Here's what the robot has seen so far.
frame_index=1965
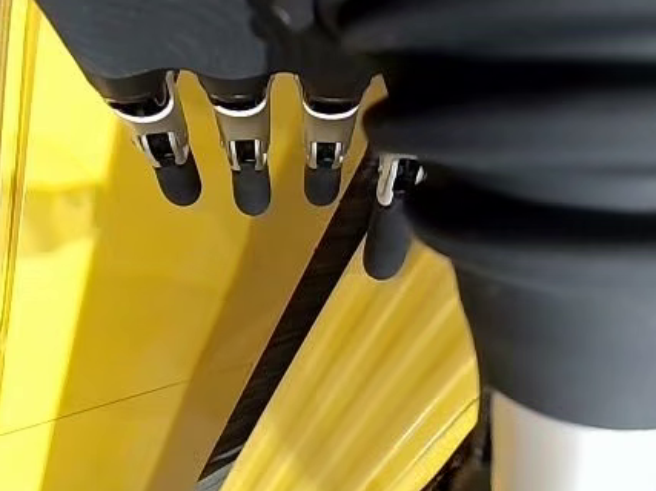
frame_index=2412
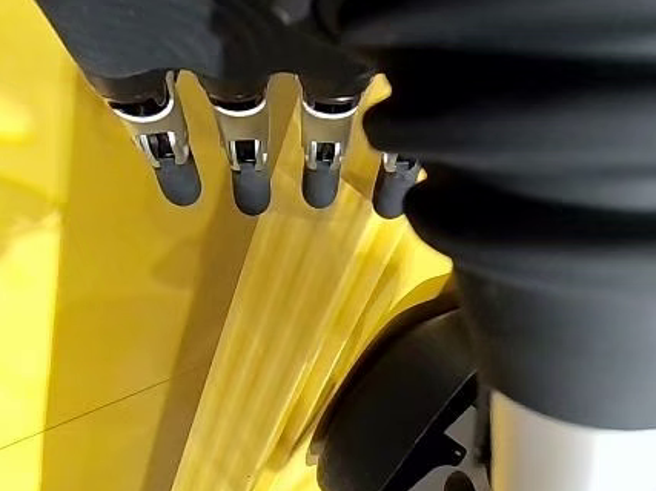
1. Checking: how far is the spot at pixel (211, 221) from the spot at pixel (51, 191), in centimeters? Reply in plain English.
22.8 cm
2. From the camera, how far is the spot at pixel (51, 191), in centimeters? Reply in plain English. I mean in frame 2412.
About 45.5 cm.
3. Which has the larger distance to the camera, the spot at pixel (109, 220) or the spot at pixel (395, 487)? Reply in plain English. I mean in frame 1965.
That's the spot at pixel (109, 220).
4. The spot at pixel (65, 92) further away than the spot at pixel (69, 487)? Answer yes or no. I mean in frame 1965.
no
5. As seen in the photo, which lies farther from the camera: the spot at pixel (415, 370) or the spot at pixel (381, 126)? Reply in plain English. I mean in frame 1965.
The spot at pixel (415, 370), by depth.
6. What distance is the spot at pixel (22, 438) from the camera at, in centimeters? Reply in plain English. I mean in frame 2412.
Somewhere near 56.5 cm.
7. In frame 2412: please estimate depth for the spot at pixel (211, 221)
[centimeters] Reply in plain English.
Maybe 65.4 cm.
